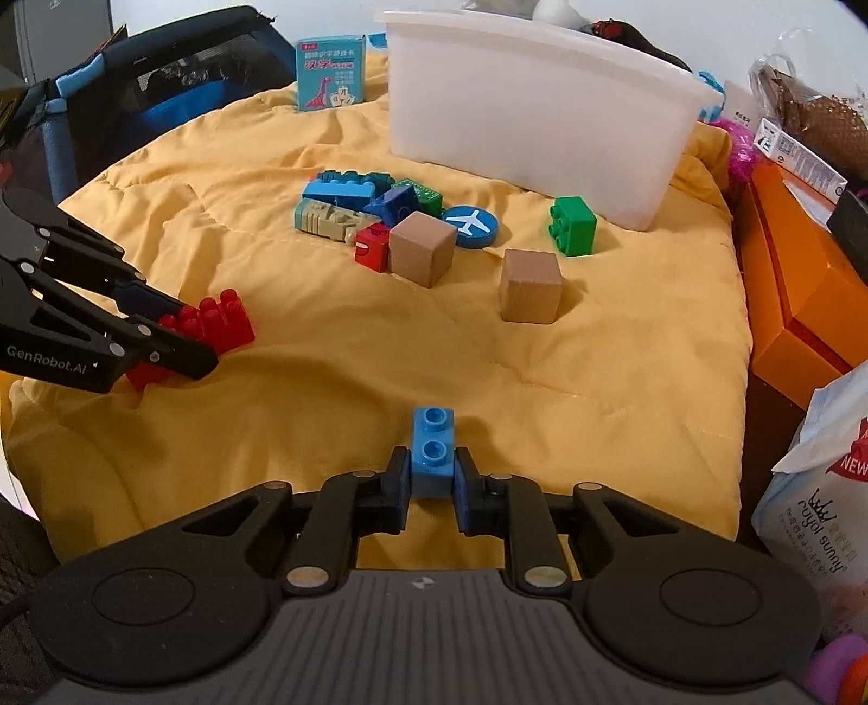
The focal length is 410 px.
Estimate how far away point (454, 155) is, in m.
0.288
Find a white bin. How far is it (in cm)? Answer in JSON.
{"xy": [553, 111], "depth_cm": 22.7}
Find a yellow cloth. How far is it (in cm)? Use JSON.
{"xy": [625, 395], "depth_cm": 17.8}
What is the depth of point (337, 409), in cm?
16.7
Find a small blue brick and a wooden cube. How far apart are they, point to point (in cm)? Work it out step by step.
Small blue brick: pixel (432, 451), depth ~ 12.3 cm
Wooden cube: pixel (531, 282), depth ~ 18.8 cm
Difference in the image plane ~ 8.2 cm
Depth difference = 18.8 - 12.3 = 6.5 cm
Total distance = sqrt(difference in the image plane**2 + depth difference**2) = sqrt(8.2**2 + 6.5**2) = 10.5 cm
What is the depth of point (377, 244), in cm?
20.9
